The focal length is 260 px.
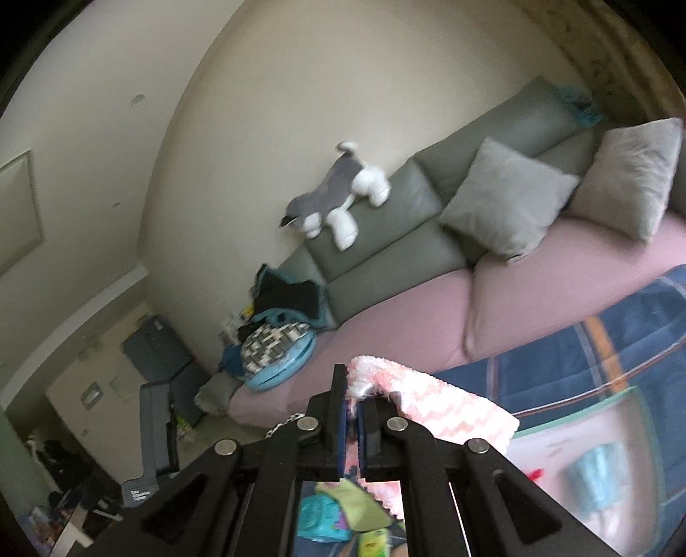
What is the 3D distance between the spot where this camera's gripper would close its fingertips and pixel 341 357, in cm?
87.6

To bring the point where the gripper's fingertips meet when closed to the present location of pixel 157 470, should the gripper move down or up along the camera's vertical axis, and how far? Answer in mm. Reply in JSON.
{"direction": "down", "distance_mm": 81}

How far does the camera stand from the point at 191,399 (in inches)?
126.68

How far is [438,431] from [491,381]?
40.4 cm

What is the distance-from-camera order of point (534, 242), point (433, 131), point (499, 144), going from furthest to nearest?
point (433, 131)
point (499, 144)
point (534, 242)

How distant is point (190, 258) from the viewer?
2.257 m

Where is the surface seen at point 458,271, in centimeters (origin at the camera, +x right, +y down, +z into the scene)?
(44.3, -12.5, 98.7)

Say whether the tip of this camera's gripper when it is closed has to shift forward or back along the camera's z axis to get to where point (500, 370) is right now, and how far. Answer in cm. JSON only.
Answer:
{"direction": "forward", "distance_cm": 29.8}

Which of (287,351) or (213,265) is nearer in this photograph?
(287,351)

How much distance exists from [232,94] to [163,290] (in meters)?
2.689

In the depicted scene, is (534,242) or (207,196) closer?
(534,242)

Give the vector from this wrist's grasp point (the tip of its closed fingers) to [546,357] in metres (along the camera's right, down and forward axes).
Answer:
(0.354, 0.061, 0.235)

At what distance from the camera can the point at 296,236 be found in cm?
164.4

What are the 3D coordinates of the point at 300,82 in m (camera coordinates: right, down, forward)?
(-0.270, -1.260, 1.101)

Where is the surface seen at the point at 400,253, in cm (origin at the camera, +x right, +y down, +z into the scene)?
(23.3, -21.2, 112.8)

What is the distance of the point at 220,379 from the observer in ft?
5.282

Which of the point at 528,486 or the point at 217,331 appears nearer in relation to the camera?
the point at 528,486

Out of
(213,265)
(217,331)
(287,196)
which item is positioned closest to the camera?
(287,196)

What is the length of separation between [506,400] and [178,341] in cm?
425.8

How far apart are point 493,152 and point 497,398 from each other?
82.8cm

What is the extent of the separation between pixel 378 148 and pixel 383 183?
260 millimetres

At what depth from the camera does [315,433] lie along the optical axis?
0.075 metres

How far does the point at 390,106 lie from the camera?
103.7cm

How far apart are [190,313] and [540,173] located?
3.442 meters

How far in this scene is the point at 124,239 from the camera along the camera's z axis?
7.042 ft

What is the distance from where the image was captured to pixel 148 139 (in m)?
1.338

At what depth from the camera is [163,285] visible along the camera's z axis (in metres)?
2.835
